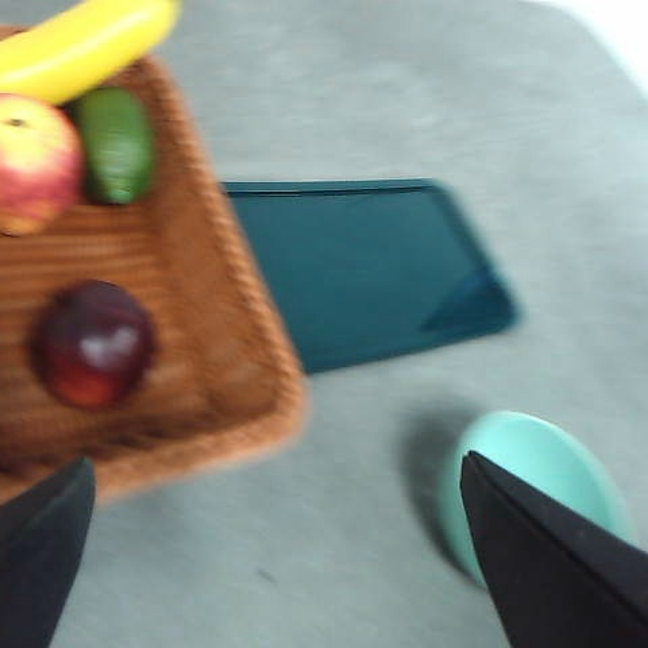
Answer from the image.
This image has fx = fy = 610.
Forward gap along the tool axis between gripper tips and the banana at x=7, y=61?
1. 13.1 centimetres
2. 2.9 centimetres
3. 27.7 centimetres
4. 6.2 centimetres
3
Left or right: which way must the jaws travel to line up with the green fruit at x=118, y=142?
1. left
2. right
1
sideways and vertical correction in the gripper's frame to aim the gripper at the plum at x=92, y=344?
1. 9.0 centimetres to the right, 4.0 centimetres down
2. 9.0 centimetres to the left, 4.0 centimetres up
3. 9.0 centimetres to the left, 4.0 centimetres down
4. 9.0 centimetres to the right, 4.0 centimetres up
3
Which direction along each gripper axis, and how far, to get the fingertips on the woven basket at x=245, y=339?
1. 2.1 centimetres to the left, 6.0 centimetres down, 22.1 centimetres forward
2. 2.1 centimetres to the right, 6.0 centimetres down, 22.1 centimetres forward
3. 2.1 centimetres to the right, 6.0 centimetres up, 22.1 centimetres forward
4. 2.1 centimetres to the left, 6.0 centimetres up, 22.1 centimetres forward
1
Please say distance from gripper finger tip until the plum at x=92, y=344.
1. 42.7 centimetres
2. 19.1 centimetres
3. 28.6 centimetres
2
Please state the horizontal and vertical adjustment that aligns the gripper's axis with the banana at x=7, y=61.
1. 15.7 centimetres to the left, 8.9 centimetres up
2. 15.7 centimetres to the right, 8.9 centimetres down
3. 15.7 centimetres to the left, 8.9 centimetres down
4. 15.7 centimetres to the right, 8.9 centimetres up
1
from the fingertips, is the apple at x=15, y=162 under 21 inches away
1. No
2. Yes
2
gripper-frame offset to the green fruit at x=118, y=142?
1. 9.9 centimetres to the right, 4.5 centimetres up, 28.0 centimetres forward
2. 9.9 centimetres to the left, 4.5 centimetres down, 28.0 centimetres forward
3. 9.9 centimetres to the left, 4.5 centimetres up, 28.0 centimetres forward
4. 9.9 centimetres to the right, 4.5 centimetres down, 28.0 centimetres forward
3
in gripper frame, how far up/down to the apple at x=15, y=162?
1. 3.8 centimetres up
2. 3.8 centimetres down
1
